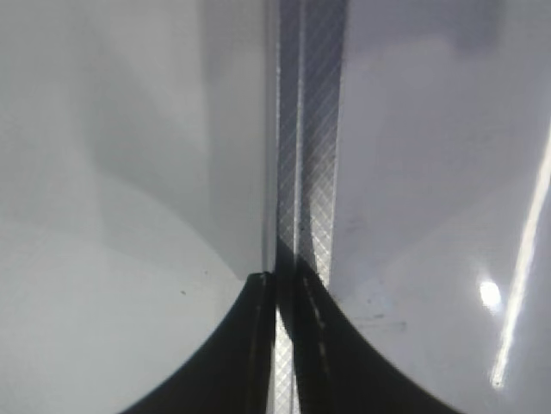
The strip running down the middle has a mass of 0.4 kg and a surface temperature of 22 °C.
What's the depth of the point at x=479, y=43 in this frame (centimetres)?
10.7 cm from the camera.

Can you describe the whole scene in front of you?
A close-up view shows pale, smooth grey surfaces on either side of a dark and silvery strip that runs from top to bottom. Dark shapes come together near the lower middle, and there are bright reflections on the right.

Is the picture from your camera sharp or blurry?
It is rather blurry, with soft edges across most of the view.

Any idea how far the point at x=428, y=128 is from the spot at x=312, y=129 (centimetres)?
Around 3.2 cm, point to point.

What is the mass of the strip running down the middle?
The strip's mass is 0.4 kg.

I want to know how far the spot at x=312, y=129 is from the camera. In centimetres, please.
Depth: 11.0 cm.

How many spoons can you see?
None.

